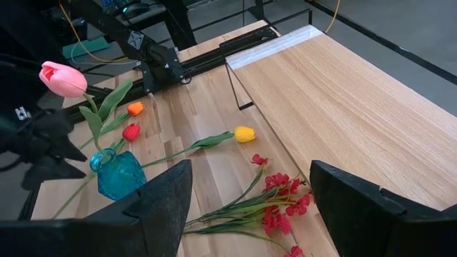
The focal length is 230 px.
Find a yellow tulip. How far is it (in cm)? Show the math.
Pixel: (245, 133)
Opposite edges: (234, 134), (254, 134)
Apparent size = 254 - 234 = 20 px
Real size ~ 4.3 cm
Depth = focal length * real size / apparent size = 230 * 4.3 / 20 = 49.5 cm
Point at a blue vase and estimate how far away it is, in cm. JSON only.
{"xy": [118, 170], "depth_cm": 40.7}
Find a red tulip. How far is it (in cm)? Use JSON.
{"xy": [131, 133], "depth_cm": 57.9}
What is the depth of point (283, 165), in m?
0.453
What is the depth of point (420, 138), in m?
0.270
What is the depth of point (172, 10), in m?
1.074
